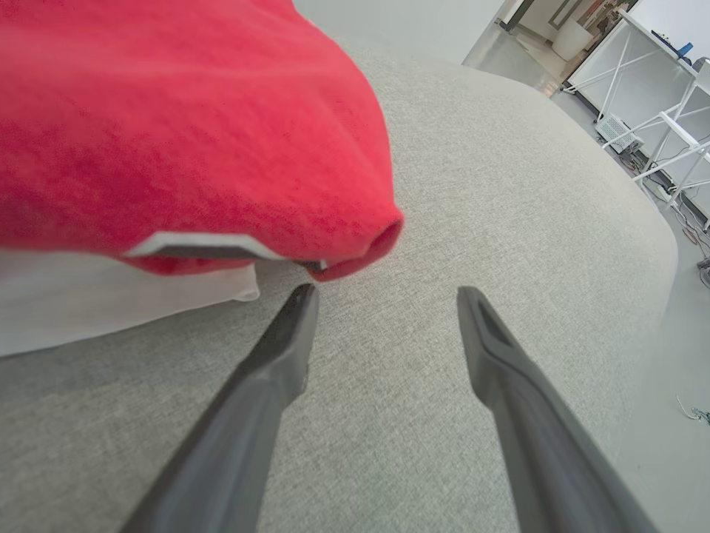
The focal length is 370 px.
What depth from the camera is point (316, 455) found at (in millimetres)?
131

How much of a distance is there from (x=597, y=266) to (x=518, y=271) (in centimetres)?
13.7

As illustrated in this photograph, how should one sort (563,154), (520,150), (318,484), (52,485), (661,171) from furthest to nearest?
(661,171), (563,154), (520,150), (318,484), (52,485)

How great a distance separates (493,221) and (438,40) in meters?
0.83

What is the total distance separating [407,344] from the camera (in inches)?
6.82

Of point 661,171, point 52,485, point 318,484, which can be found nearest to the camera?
point 52,485

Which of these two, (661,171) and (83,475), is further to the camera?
(661,171)

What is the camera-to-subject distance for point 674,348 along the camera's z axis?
1343mm

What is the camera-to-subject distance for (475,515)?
0.14m

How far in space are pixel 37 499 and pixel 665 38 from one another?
4025 millimetres

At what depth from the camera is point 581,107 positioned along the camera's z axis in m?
3.16

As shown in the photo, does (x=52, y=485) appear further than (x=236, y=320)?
No

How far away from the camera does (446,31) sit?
88.8cm

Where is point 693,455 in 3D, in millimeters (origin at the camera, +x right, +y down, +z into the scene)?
(1039, 582, 1027)

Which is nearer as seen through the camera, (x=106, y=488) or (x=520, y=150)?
(x=106, y=488)

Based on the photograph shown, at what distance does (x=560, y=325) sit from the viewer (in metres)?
0.25

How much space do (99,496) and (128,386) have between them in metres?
0.03

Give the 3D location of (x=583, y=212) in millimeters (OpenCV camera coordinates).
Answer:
(250, -59, 383)

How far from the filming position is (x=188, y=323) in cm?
13.7

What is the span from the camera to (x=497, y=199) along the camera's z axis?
29.8cm

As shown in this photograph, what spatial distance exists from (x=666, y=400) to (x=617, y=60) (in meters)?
3.07

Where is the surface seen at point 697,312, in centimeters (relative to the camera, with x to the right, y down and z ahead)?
(169.0, 22.9, 167.1)

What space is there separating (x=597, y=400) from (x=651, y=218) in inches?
18.99
